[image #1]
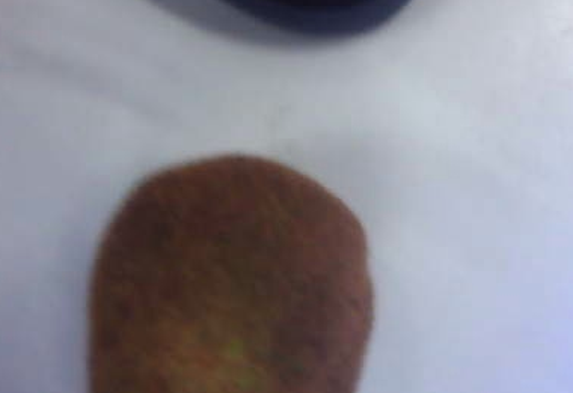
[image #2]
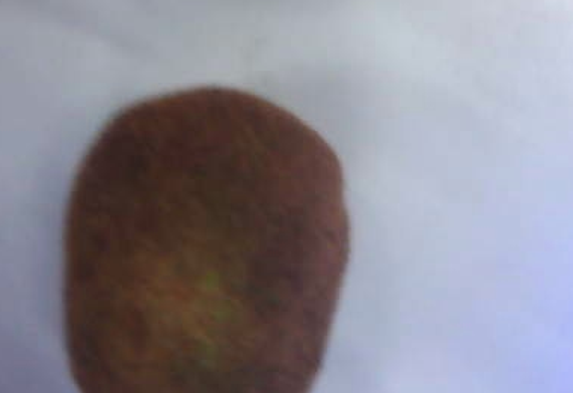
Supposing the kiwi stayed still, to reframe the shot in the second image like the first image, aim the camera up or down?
up

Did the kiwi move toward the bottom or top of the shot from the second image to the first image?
bottom

